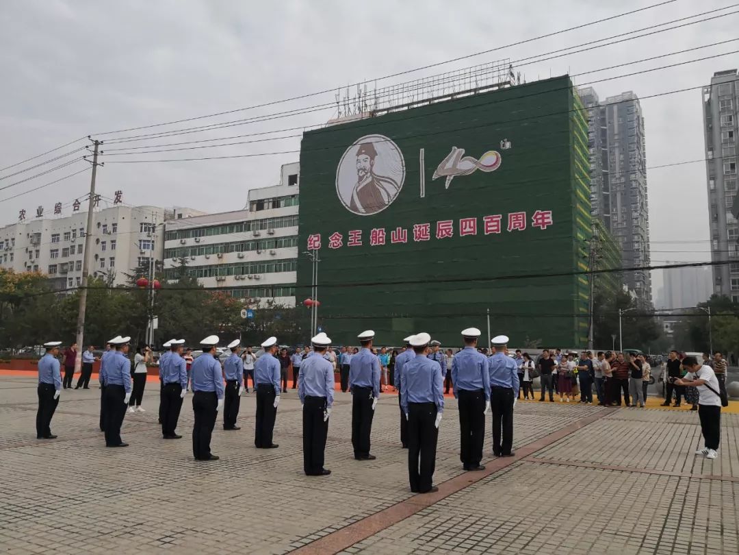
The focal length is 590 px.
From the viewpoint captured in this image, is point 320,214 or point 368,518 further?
point 320,214

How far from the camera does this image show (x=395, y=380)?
888cm

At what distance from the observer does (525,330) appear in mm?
49906

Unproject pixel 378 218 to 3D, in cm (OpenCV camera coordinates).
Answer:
(86, -594, 5966)

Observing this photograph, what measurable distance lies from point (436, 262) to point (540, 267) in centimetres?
983

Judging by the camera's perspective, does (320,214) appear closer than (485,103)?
No

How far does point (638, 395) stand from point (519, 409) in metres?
3.92

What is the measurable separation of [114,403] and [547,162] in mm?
47164

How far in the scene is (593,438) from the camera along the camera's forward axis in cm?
1084

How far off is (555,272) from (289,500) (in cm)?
4619

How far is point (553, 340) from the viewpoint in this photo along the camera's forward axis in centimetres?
4903

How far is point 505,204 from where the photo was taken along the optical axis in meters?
52.8

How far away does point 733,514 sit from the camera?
582cm

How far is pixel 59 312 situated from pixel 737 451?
5017cm

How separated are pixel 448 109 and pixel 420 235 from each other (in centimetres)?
1221

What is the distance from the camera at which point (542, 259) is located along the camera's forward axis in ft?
166

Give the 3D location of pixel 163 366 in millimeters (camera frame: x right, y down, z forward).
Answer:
(-3858, 1675, 11148)

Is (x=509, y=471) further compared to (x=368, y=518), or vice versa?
(x=509, y=471)

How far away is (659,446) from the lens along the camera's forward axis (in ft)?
32.8

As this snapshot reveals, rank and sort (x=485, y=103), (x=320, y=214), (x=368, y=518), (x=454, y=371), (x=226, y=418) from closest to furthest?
(x=368, y=518)
(x=454, y=371)
(x=226, y=418)
(x=485, y=103)
(x=320, y=214)

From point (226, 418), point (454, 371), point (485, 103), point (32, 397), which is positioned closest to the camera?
point (454, 371)

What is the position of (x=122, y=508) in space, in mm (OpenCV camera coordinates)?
(-2426, 2271, 5844)

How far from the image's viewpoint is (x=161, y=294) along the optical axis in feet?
153
